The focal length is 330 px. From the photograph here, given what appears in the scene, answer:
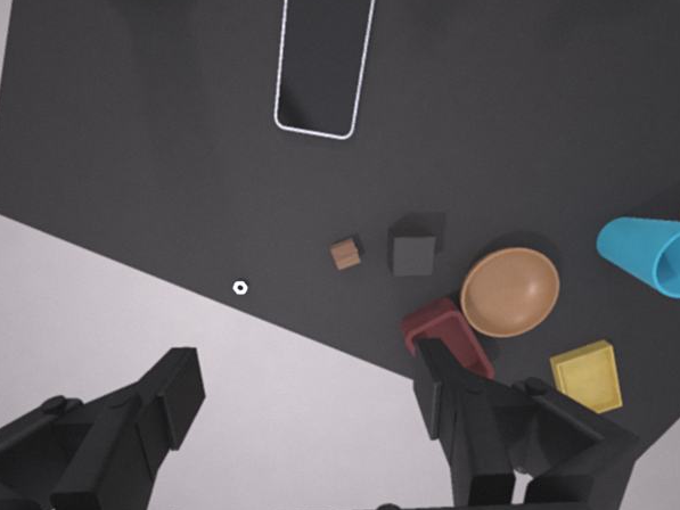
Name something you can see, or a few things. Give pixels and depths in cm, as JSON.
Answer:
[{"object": "block", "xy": [345, 254], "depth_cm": 34.9}, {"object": "phone", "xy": [322, 57], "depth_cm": 29.8}, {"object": "bowl", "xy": [509, 291], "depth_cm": 37.8}, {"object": "tray", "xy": [447, 332], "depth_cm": 39.5}, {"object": "nut", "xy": [240, 282], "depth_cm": 36.5}, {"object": "cup", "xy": [647, 246], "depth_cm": 30.0}]

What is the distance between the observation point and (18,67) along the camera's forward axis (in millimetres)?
303

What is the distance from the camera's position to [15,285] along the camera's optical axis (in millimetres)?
1030

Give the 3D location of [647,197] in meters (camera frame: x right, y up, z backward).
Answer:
(0.332, 0.061, -0.351)

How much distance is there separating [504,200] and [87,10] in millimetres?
431

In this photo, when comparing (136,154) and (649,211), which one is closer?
(136,154)

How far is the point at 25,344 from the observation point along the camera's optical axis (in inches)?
43.13

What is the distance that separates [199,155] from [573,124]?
375mm

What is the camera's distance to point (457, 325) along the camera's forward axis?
392mm

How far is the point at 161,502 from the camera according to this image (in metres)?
1.336

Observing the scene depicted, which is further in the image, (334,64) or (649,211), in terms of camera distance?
(649,211)

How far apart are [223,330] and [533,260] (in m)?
0.984

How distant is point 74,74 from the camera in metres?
0.305

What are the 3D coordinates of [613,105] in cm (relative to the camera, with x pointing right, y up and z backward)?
(26.9, 14.7, -32.2)

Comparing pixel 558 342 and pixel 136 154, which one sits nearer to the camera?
pixel 136 154

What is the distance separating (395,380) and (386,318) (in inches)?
34.70

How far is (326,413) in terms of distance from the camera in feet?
3.975

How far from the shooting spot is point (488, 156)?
0.335 metres
